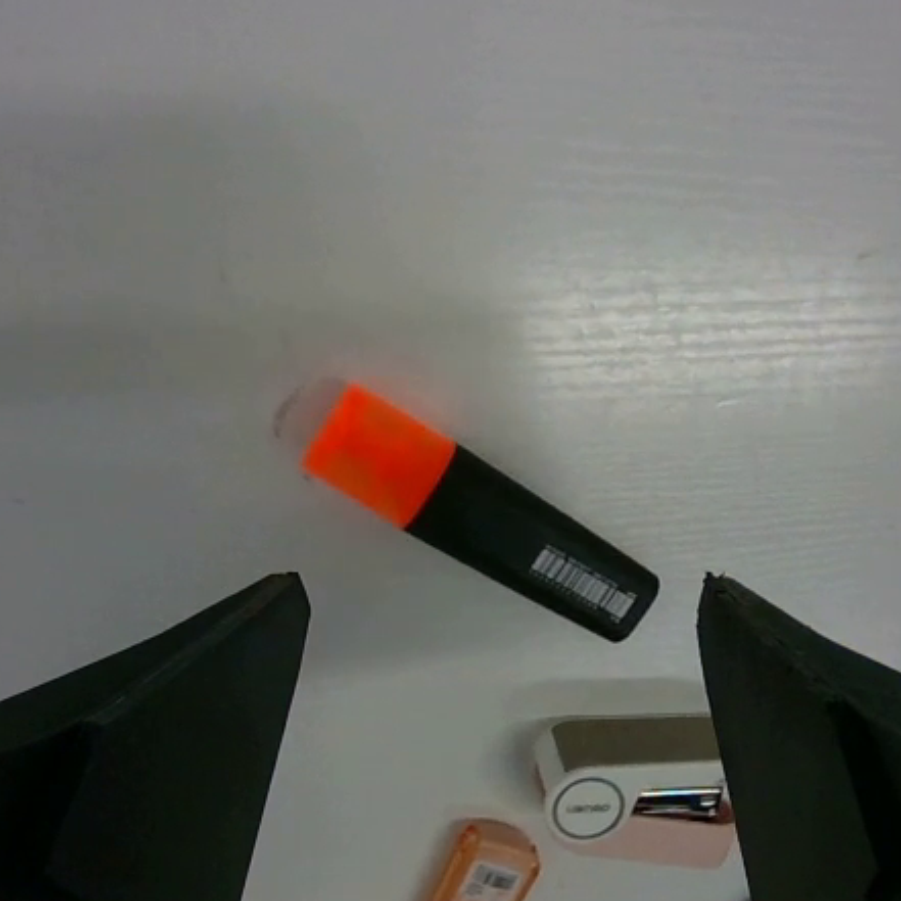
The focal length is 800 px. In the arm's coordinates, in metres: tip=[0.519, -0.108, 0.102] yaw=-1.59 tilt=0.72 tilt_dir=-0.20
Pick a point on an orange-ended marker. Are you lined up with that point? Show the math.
Orange-ended marker: pixel (389, 460)
Where the gripper would land if it went straight down: (465, 522)
Gap right in the picture ~ -0.019 m
Gap up in the picture ~ 0.017 m
Picture right, in the arm's axes = (cos(yaw), sin(yaw)) = (cos(-1.59), sin(-1.59)) = (-0.019, -1.000)
Picture up, in the arm's axes = (-sin(yaw), cos(yaw)) = (1.000, -0.019)
Move = gap right * picture right + gap up * picture up = -0.019 * (-0.019, -1.000) + 0.017 * (1.000, -0.019) = (0.017, 0.019) m
Target = tip + move = (0.519, -0.108) + (0.017, 0.019) = (0.536, -0.089) m
Length of the move = sqrt(0.017**2 + 0.019**2) = 0.025 m
Lined up (within 0.02 m)? 0.025 >= 0.02, so no
